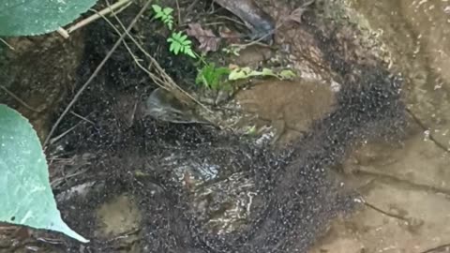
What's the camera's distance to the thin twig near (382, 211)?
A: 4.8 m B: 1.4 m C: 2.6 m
B
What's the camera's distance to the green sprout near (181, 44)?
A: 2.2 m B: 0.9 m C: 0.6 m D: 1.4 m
D
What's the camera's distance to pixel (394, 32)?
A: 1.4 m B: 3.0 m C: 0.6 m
A
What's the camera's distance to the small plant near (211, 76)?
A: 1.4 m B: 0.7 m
A
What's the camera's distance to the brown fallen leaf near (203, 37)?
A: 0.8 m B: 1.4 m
B
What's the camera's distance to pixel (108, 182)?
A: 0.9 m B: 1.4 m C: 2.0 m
B
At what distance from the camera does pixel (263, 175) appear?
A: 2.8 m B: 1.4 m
B
